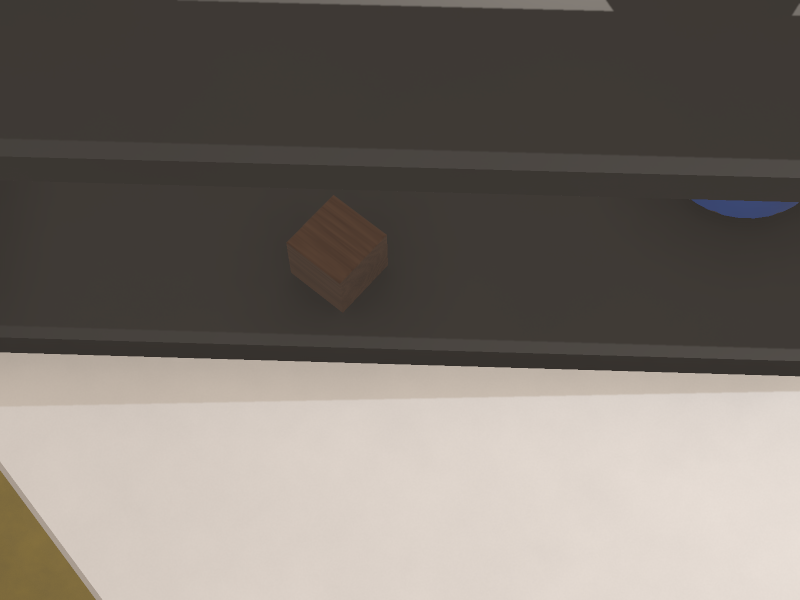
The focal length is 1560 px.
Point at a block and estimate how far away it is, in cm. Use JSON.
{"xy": [337, 253], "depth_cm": 62.4}
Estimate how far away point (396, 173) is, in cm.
50.7
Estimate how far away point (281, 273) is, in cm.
65.3
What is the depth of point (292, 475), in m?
0.632
